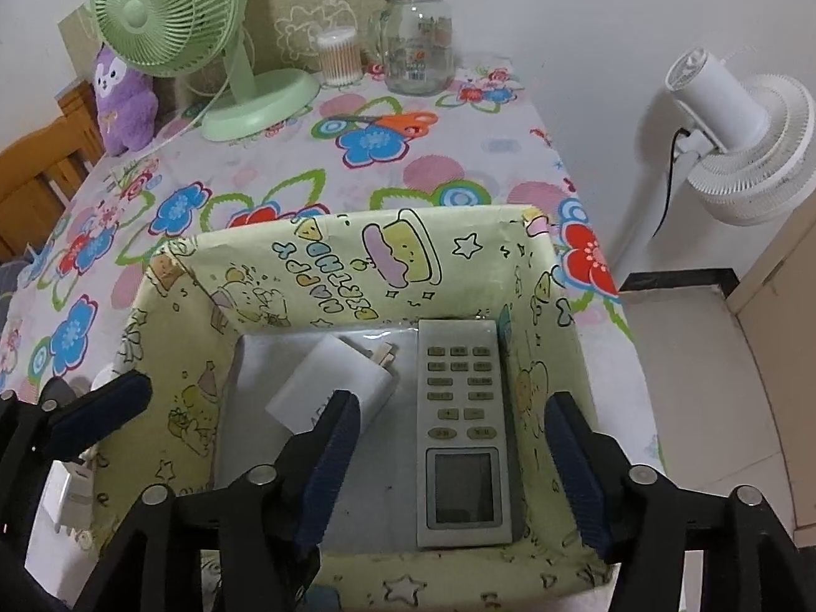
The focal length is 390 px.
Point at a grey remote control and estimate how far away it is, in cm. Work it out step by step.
Position in the image: (464, 437)
Opposite edges: (416, 433), (507, 434)
Size in pixels = sqrt((507 - 416)**2 + (434 - 433)**2) = 91 px
True size ~ 4.4 cm
Depth = focal length * true size / size in pixels = 390 * 4.4 / 91 = 18.9 cm
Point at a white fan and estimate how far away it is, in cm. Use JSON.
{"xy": [747, 150], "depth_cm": 40.5}
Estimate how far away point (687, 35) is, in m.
0.434
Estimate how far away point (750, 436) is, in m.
0.837
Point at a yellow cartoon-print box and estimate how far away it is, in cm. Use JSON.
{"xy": [361, 243], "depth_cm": 17.0}
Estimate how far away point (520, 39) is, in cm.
47.3
